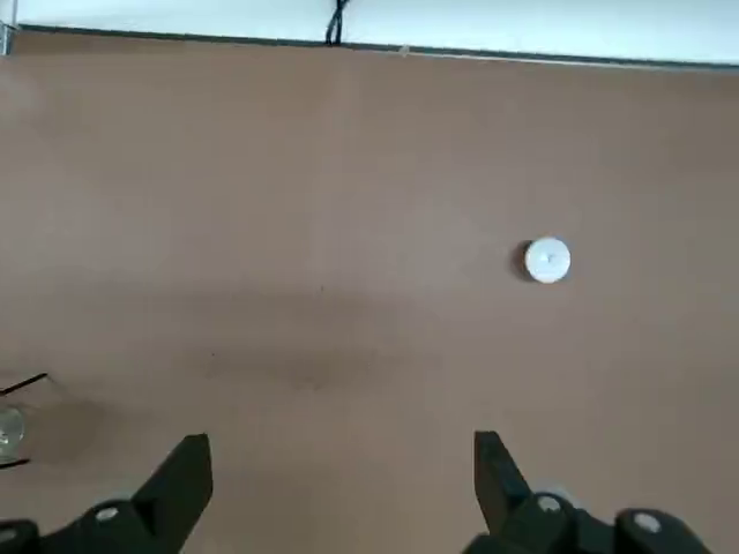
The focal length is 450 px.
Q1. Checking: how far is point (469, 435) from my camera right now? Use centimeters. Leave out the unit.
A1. 55.8

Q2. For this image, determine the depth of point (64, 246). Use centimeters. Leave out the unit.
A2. 57.7

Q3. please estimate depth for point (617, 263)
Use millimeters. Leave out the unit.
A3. 548

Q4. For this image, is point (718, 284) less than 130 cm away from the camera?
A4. Yep.

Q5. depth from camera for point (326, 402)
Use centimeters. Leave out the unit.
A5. 56.6

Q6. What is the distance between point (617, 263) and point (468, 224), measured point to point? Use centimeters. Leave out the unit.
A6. 18.9

